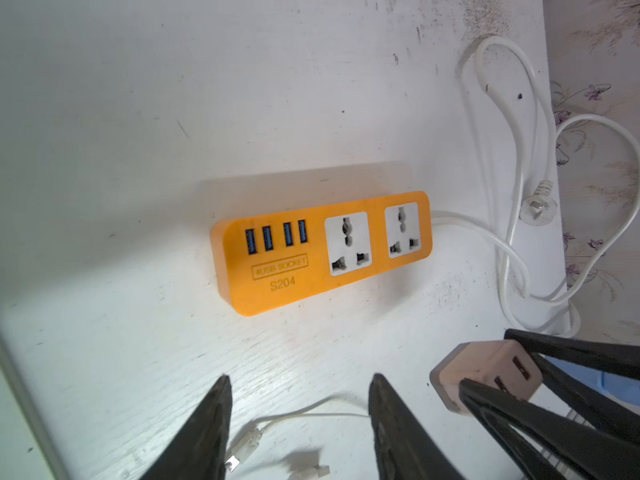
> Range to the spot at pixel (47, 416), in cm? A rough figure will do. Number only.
12
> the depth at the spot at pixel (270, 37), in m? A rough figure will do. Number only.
0.17
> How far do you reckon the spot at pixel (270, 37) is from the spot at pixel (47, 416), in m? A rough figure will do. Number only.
0.23
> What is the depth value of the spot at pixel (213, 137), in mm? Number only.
156
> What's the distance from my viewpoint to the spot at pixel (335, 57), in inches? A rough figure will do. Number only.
8
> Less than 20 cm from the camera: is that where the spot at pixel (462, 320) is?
No
